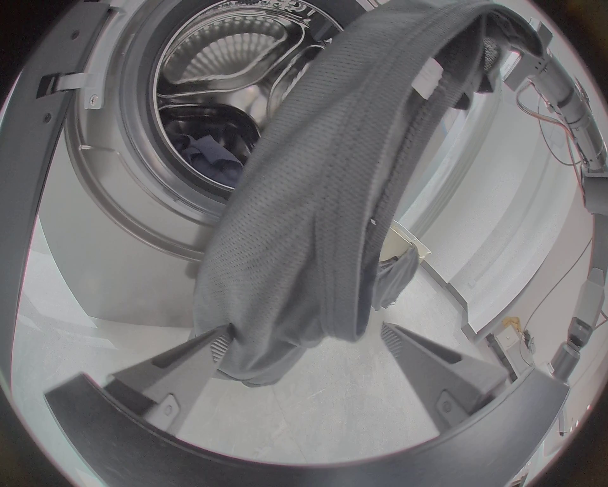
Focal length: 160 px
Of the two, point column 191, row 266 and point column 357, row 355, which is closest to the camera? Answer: point column 191, row 266
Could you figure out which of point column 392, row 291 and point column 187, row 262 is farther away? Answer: point column 392, row 291
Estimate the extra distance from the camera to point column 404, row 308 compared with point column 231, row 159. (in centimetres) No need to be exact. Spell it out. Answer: sixty-four centimetres
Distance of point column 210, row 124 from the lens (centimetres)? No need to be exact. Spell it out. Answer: thirty-two centimetres
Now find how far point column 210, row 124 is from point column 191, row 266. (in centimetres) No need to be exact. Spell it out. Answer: thirty-five centimetres
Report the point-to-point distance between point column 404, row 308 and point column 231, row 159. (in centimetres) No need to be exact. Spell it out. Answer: one hundred twelve centimetres
